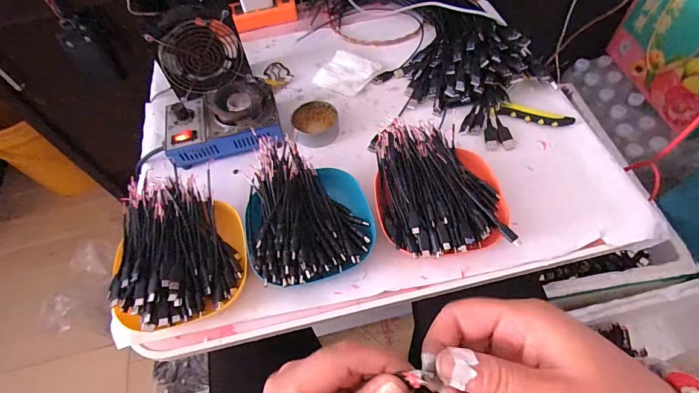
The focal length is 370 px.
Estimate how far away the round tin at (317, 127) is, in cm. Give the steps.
Edge pixels: (291, 123), (339, 123)
Real span ≈ 6.7 cm
Span in pixels = 339 - 291 = 48 px
Distance = focal length · real span / span in pixels = 370 · 6.7 / 48 = 51.6 cm
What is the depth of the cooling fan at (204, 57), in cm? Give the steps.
Edge pixels: (178, 5), (213, 90)
Real span ≈ 13.5 cm
Span in pixels = √((213 - 178)² + (90 - 5)²) = 92 px
Distance = focal length · real span / span in pixels = 370 · 13.5 / 92 = 54.3 cm
